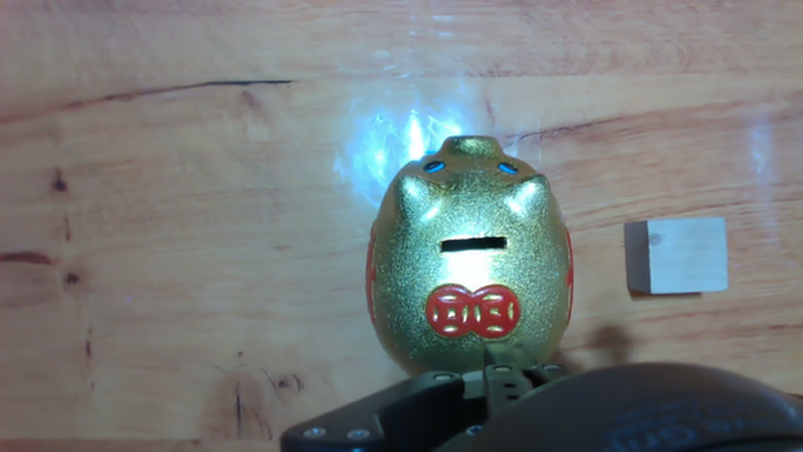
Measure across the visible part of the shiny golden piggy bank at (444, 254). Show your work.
Physical span ≈ 12.1 cm
Edge pixels: (367, 258), (570, 248)
Span in pixels = √((570 − 367)² + (258 − 248)²) = 203 px
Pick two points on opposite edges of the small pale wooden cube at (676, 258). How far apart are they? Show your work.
Physical span ≈ 4.9 cm
Edge pixels: (675, 218), (677, 293)
Span in pixels = √((677 − 675)² + (293 − 218)²) = 75 px
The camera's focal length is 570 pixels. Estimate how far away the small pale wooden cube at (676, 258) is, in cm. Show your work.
Distance from the camera = focal length × physical span ÷ span in pixels = 570 × 4.9 ÷ 75 = 37.2 cm
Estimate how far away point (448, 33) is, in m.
0.43
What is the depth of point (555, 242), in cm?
32.5
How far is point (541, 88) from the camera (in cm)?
42.9
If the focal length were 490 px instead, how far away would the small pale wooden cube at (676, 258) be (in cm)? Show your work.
Distance from the camera = focal length × physical span ÷ span in pixels = 490 × 4.9 ÷ 75 = 32.0 cm
